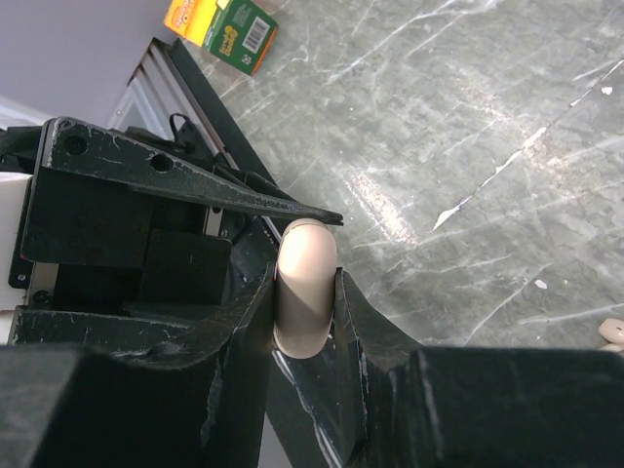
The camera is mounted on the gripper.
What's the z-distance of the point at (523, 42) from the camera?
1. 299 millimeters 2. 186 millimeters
1
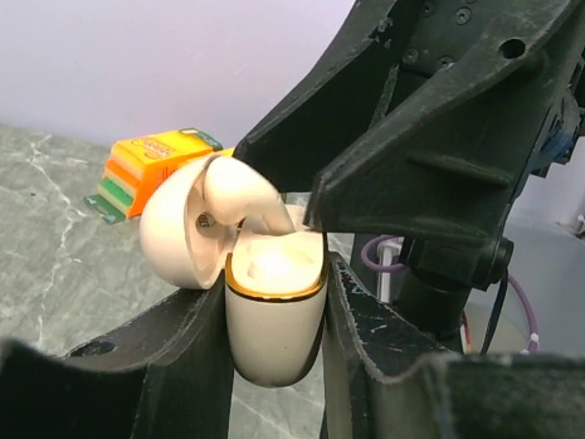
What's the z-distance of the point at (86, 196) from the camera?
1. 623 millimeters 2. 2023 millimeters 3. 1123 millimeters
1
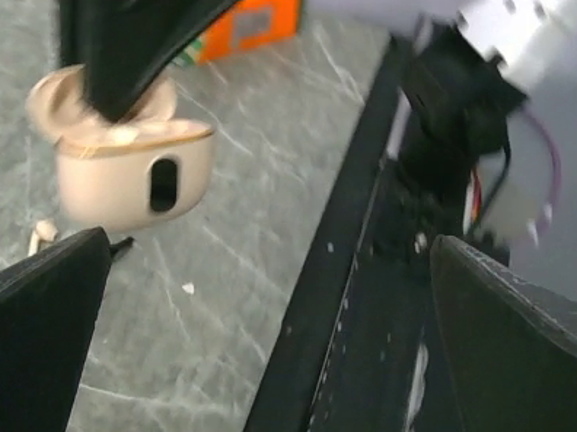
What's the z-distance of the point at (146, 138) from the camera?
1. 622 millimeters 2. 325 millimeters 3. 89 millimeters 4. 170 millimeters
4
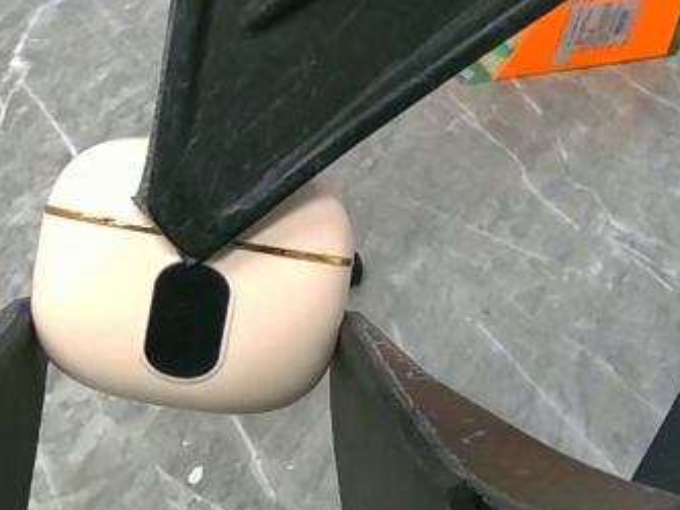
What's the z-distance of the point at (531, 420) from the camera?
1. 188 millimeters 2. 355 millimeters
2
